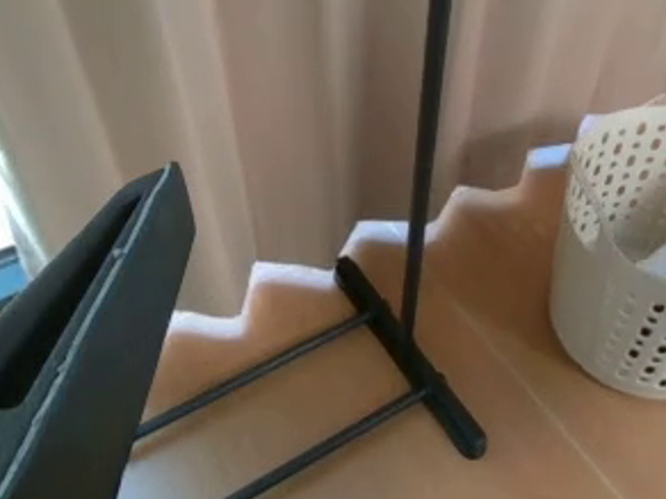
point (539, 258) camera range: 132.6 cm.
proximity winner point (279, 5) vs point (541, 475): Point (279, 5).
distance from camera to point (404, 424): 113.0 cm.
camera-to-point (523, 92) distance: 121.3 cm.
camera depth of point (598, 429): 111.8 cm.
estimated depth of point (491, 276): 130.5 cm.
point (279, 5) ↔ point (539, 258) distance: 69.8 cm.
